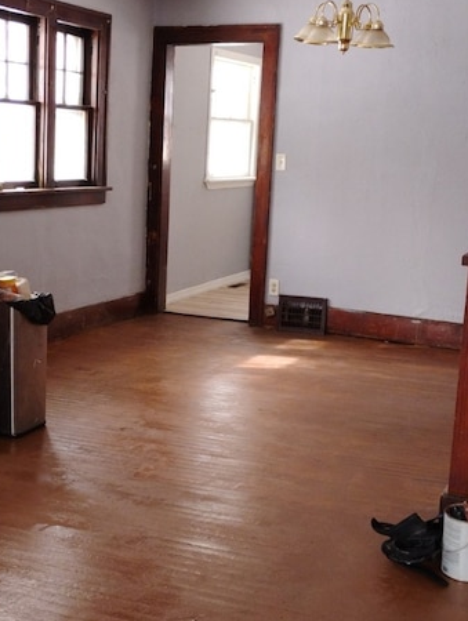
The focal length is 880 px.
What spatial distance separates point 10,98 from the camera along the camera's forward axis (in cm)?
583

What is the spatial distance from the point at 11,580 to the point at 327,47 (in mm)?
4957

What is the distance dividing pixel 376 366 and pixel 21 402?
2649 mm

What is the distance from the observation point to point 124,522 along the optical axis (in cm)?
337

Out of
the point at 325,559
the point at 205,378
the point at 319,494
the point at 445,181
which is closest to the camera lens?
the point at 325,559

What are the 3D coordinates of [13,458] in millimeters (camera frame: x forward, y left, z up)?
(4007, 995, -669)

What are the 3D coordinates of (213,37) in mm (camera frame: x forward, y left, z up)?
(7024, 164, 2175)

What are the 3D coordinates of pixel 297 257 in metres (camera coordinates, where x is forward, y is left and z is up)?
(7.05, -0.51, 0.43)

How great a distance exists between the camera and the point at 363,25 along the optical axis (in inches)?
208

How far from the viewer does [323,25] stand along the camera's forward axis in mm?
4949

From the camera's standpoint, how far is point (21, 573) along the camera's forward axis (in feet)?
9.70

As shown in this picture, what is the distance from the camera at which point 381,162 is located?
668 cm

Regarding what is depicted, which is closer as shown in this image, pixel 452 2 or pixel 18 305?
pixel 18 305

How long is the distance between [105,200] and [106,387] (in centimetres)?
209

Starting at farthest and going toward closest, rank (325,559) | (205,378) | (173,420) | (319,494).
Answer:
(205,378) → (173,420) → (319,494) → (325,559)

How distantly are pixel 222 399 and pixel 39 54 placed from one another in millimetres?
2709

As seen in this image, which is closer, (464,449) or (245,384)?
(464,449)

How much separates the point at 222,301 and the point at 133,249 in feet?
4.29

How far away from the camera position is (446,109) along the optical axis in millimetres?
6437

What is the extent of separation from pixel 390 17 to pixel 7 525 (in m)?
4.79

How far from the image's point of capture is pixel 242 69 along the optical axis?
9340mm

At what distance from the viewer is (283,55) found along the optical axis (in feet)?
22.5

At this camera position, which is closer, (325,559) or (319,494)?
(325,559)
